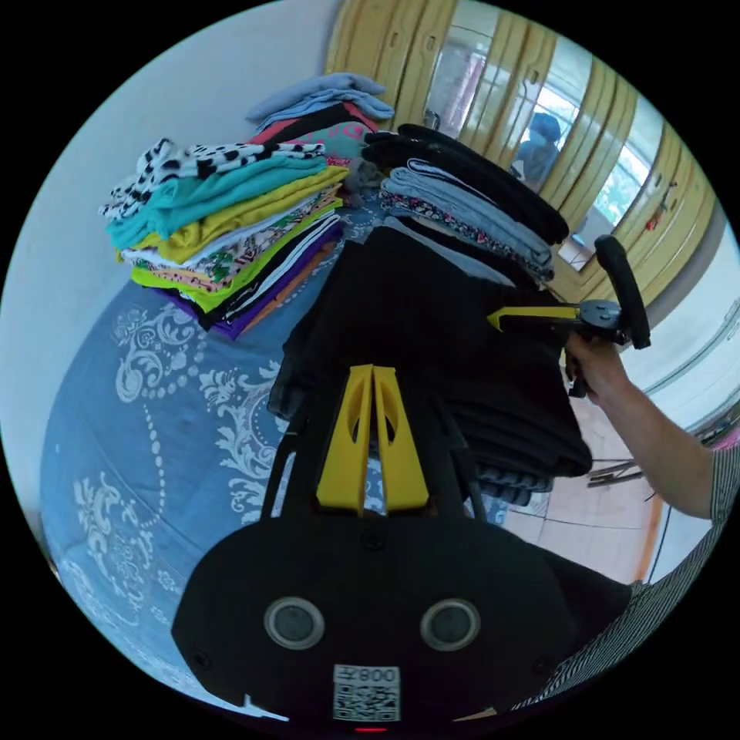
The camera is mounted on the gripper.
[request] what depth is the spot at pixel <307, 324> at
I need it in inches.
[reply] Approx. 9.8 inches.
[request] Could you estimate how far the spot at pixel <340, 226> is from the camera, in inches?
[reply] Approx. 16.9 inches.
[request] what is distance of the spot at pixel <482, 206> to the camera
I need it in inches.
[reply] Approx. 13.7 inches.
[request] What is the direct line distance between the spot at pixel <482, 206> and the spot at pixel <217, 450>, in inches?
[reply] Approx. 27.1 inches.
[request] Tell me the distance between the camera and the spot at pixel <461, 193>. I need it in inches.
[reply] Approx. 13.7 inches.
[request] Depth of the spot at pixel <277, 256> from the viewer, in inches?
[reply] Approx. 13.4 inches.
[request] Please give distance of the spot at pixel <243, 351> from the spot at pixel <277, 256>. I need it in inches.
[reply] Approx. 7.3 inches.
